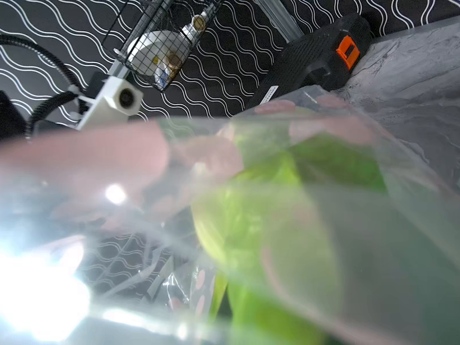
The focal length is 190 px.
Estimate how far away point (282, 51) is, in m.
0.601
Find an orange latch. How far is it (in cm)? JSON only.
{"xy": [346, 44], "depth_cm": 37.8}
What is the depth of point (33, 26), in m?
0.413
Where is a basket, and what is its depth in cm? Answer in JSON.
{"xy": [153, 48], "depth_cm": 36.9}
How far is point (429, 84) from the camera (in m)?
0.277
